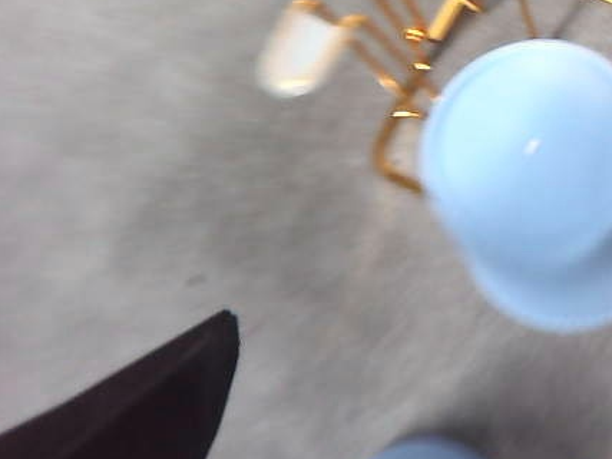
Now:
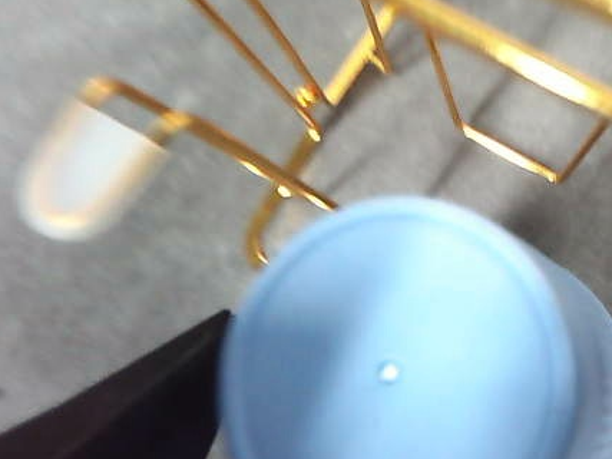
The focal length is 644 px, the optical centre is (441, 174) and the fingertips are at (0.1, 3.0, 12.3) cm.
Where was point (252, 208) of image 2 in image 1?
[377, 129]
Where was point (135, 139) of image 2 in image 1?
[331, 31]
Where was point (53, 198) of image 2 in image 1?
[286, 71]
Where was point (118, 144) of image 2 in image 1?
[320, 36]
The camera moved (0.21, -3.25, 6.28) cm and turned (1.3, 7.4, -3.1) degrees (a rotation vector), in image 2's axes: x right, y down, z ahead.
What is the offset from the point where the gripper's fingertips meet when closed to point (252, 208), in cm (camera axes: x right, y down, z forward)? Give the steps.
In image 1: (377, 129)
Lens distortion: small
Corrected for the turn = (377, 129) rotated by (-1.3, -7.4, 3.1) degrees = (294, 137)
Disparity in y = 137 - 208 = -71 px
Pixels from centre = 137 - 174 = -37 px
Depth = (focal length * move down - pixels from centre * move ahead) / disparity = (644 * (-3.25) - (-37) * 6.28) / (-71) = (-2093 - (-232.36)) / (-71) = -1860.64 / (-71) = 26.2 cm
Right of the camera = (x - centre x) * depth / focal length = (252 - 441) * 26.2 / 644 = -7.7 cm
Down from the camera = (y - centre y) * depth / focal length = (208 - 174) * 26.2 / 644 = 1.4 cm
From the fingertips = (right, down, depth) - fingertips = (-7.7, 1.4, 26.2) - (0.1, 3.0, 12.3) = (-7.8, -1.6, 13.9) cm
Would closing now pinch that exact spot? no
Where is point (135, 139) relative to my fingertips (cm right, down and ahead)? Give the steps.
In image 1: (331, 31)
Lens distortion: small
Corrected for the turn = (331, 31) rotated by (-1.3, -7.4, 3.1) degrees = (252, 34)
Disparity in x = 252 - 135 = 117 px
Pixels from centre = 252 - 441 = -189 px
Depth = (focal length * move right - pixels from centre * move ahead) / disparity = (644 * 0.21 - (-189) * 6.28) / 117 = (135.24 - (-1186.92)) / 117 = 1322.16 / 117 = 11.3 cm
Right of the camera = (x - centre x) * depth / focal length = (135 - 441) * 11.3 / 644 = -5.4 cm
Down from the camera = (y - centre y) * depth / focal length = (139 - 174) * 11.3 / 644 = -0.6 cm
From the fingertips = (right, down, depth) - fingertips = (-5.4, -0.6, 11.3) - (0.1, 3.0, 12.3) = (-5.5, -3.6, -1.0) cm
Would closing now pinch that exact spot? no
